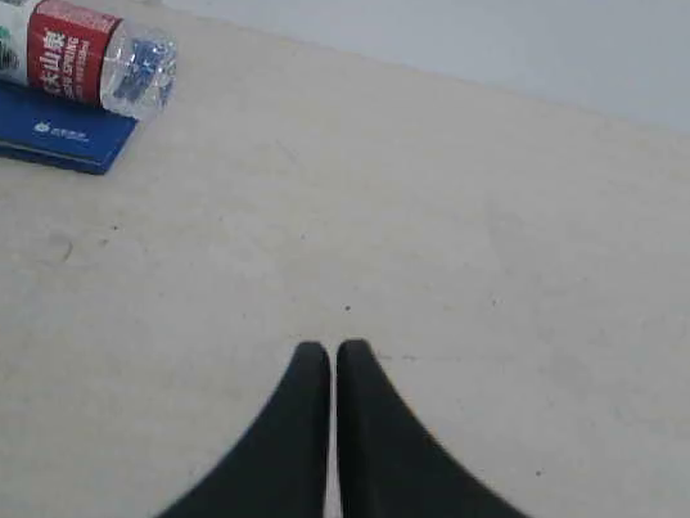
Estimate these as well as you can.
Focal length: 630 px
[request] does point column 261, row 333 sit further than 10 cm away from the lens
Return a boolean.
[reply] true
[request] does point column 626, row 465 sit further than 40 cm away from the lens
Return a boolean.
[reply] false
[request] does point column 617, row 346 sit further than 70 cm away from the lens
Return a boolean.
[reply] false
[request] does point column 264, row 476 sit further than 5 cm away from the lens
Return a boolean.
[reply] true
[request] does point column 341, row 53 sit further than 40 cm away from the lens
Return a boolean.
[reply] true
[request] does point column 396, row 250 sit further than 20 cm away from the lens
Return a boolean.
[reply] true
